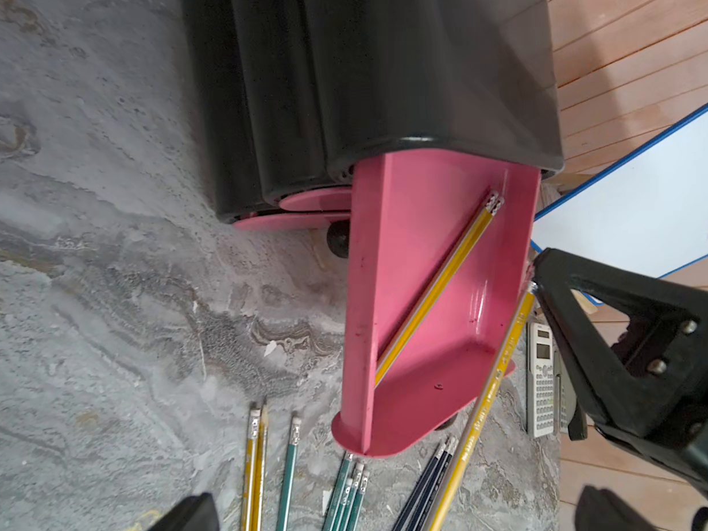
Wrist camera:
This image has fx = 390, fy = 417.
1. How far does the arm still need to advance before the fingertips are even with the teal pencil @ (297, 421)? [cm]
16.1cm
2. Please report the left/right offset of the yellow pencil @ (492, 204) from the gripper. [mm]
72mm to the right
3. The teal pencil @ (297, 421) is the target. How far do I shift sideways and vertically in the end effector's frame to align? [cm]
7.6cm to the left / 13.4cm down
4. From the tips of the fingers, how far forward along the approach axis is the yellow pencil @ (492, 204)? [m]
0.219m
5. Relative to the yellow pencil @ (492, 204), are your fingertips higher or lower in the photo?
lower
